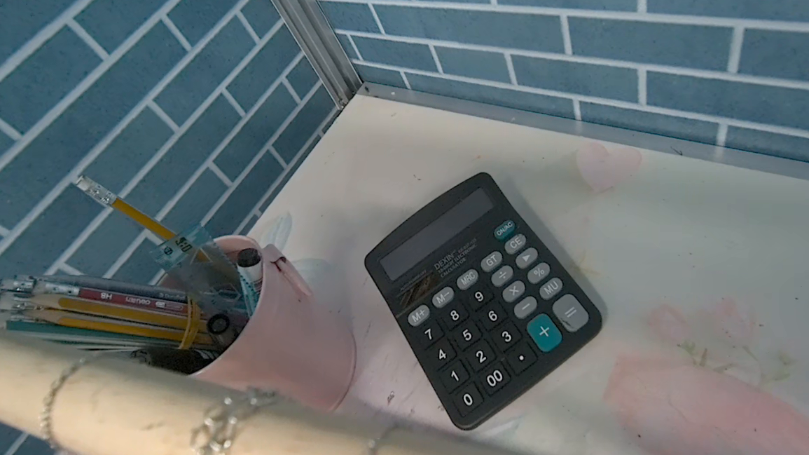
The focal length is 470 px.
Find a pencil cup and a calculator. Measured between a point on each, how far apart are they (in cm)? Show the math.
Pencil cup: at (293, 352), depth: about 29.9 cm
Calculator: at (494, 314), depth: about 32.9 cm
Difference in the image plane: about 13.2 cm
Depth difference = 32.9 - 29.9 = 3.0 cm
Distance = sqrt(difference in the image plane^2 + depth difference^2) = sqrt(13.2^2 + 3.0^2) = 13.5 cm
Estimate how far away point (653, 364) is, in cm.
29.9
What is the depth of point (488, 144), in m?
0.44
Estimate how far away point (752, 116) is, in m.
0.35
